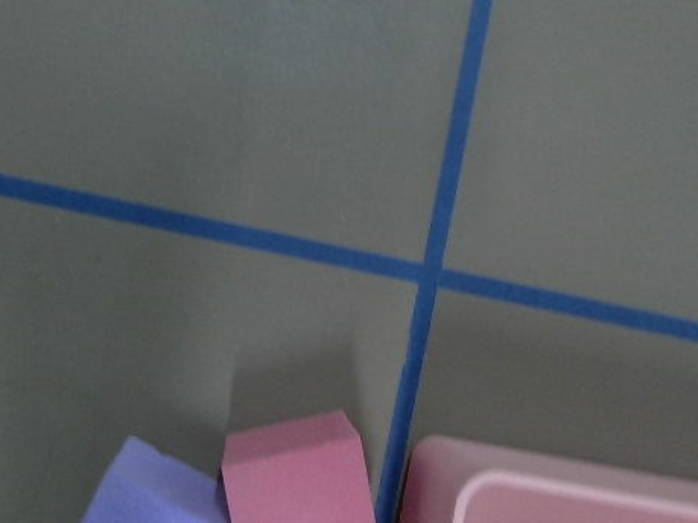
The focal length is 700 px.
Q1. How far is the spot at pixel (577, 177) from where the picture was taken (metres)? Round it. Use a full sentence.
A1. Seen from the camera, the spot at pixel (577, 177) lies at a depth of 0.38 metres.

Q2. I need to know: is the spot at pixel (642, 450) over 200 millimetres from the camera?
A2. yes

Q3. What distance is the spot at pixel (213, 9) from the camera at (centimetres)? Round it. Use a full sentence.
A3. From the lens, the spot at pixel (213, 9) is about 36 centimetres away.

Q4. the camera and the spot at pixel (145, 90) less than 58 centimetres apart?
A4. yes

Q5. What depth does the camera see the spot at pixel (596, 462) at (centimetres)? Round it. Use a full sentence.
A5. The distance from the camera to the spot at pixel (596, 462) is 37 centimetres.

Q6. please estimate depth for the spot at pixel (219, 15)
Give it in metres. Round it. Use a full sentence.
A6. From the lens, the spot at pixel (219, 15) is about 0.36 metres away.

